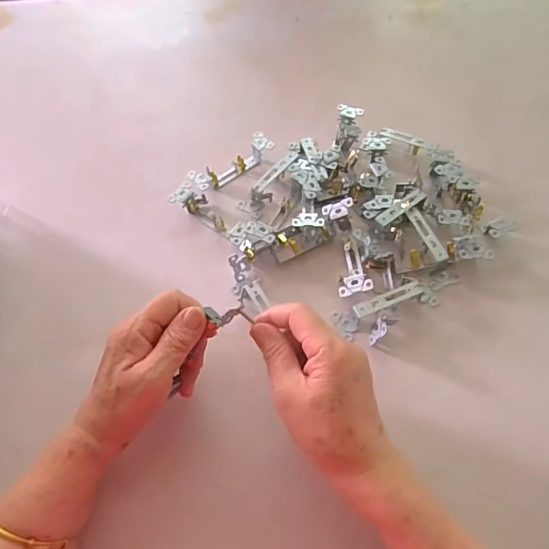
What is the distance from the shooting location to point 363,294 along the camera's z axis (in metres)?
0.454

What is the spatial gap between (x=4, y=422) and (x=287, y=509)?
0.281 m

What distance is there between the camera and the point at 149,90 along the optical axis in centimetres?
64.0

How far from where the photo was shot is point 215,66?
65.4 centimetres

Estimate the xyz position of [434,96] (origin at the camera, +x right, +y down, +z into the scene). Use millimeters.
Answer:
(218, -243, 625)

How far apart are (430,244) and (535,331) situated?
0.125 metres

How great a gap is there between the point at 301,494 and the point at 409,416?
114 millimetres

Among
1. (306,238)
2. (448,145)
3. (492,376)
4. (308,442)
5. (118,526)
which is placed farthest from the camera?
(448,145)

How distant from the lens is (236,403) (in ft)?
1.385

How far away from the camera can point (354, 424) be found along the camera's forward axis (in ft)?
1.026

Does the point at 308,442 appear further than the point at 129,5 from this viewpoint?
No

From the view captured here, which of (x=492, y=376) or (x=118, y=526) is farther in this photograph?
(x=492, y=376)

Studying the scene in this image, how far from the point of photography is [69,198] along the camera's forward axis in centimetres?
55.7

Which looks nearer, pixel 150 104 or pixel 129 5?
pixel 150 104

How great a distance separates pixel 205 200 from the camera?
20.89 inches

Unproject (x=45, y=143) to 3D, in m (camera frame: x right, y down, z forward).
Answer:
(-0.295, -0.169, 0.590)

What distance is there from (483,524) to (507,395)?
4.25 inches

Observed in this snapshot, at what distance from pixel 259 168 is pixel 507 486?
0.413 meters

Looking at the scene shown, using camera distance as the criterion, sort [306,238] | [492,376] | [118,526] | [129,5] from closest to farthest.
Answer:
1. [118,526]
2. [492,376]
3. [306,238]
4. [129,5]

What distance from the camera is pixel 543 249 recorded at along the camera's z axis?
47.6 cm

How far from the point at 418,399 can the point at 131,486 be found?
0.255 m

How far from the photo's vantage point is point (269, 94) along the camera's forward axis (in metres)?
0.625

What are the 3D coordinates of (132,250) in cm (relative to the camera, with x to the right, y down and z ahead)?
(-15.9, -2.7, 51.6)
